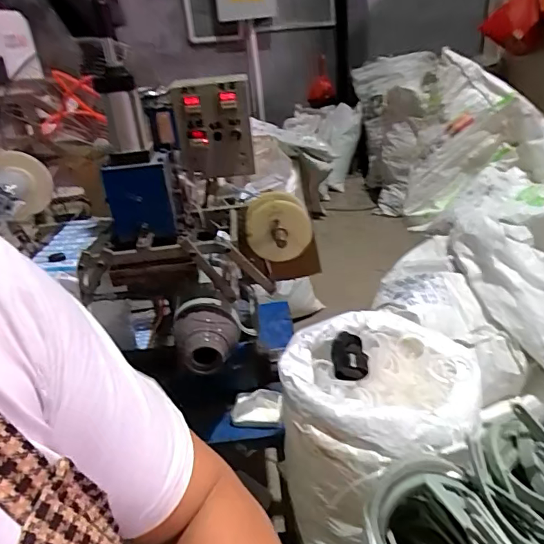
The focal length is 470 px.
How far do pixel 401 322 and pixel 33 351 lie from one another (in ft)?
2.90

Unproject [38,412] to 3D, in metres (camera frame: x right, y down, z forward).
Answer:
(-0.118, 0.071, 0.239)

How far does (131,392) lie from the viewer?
310mm

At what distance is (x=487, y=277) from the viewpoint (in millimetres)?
1176

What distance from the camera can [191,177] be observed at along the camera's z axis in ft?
3.48

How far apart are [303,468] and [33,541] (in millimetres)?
726

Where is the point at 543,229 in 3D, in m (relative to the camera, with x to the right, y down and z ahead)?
(0.843, -0.133, 1.472)

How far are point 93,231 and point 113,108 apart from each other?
30.4cm

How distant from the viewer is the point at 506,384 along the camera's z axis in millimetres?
1140

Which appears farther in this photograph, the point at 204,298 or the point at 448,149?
the point at 448,149

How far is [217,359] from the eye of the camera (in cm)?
103.6

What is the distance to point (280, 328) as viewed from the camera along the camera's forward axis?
1553 millimetres

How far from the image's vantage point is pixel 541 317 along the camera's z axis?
3.574 feet

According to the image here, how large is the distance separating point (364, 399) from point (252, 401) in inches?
15.76

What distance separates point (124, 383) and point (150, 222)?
71.6 centimetres

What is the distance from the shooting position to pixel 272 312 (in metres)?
1.55

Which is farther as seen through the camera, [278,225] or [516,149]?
[516,149]

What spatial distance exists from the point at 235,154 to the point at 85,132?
3.171ft

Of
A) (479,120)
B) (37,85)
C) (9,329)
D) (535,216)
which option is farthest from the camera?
(37,85)

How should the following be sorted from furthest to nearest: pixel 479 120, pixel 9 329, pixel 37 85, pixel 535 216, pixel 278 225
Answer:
1. pixel 37 85
2. pixel 479 120
3. pixel 535 216
4. pixel 278 225
5. pixel 9 329

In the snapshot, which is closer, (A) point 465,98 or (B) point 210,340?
(B) point 210,340

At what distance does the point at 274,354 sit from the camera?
131.2cm

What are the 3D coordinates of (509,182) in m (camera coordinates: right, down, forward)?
(0.835, -0.316, 1.664)
